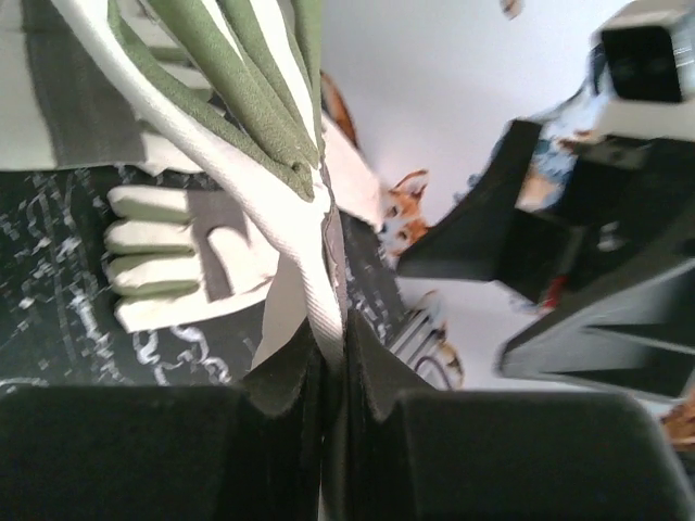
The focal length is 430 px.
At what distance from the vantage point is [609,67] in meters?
0.21

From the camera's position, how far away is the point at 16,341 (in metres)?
0.31

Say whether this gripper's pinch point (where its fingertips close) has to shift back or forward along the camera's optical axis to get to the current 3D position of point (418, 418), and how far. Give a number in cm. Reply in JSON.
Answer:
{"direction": "back", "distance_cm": 11.7}

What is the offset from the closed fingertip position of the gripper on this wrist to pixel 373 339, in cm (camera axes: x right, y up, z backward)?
(1.0, -0.1, 3.8)

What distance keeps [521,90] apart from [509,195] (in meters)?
0.44

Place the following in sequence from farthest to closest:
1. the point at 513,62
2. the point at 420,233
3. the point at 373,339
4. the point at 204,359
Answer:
the point at 420,233, the point at 513,62, the point at 204,359, the point at 373,339

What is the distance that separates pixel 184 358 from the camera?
0.40m

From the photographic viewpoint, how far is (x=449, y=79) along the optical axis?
0.65m

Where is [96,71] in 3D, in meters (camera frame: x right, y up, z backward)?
(-0.217, 0.173, -0.376)

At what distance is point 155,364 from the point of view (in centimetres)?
38.2

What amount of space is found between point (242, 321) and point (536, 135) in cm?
34.2

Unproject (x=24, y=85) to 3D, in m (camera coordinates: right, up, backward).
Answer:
(-0.254, 0.145, -0.340)

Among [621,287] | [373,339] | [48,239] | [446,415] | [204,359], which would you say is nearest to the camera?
[446,415]

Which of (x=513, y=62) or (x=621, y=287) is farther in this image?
(x=513, y=62)

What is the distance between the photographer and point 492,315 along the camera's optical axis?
73.2 cm

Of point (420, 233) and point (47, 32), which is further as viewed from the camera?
point (420, 233)

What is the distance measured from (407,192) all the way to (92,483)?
74.2 centimetres

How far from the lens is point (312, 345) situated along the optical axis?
0.11 m

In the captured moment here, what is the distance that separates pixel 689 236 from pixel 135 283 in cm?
36.5

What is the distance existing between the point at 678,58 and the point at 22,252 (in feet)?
1.38

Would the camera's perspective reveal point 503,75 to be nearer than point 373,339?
No

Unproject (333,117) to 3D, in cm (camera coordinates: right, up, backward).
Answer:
(-0.9, 25.1, -72.8)

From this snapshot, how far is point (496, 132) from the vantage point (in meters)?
0.64

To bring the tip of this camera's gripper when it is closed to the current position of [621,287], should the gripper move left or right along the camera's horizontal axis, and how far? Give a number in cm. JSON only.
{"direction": "right", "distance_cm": 10.5}

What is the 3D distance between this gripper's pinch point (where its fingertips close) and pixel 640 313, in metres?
0.12

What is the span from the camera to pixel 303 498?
0.07 m

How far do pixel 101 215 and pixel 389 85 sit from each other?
20.02 inches
